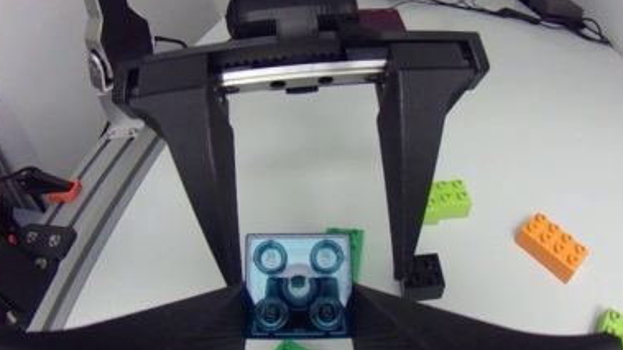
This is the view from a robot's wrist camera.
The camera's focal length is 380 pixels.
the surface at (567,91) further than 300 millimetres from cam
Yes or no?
yes
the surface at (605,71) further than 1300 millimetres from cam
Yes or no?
no
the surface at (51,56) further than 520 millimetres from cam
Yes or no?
yes
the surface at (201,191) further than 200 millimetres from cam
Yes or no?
no
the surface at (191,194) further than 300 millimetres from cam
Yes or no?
no
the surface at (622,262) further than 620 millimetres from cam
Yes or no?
no
